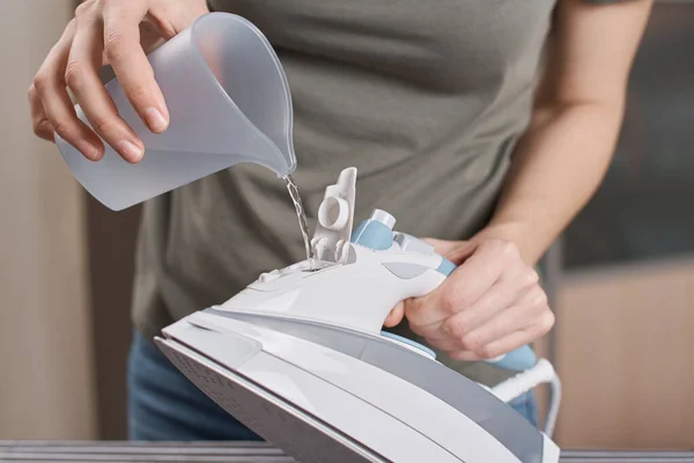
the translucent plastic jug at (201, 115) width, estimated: 9.6 cm
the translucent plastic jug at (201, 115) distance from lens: 62.4 cm
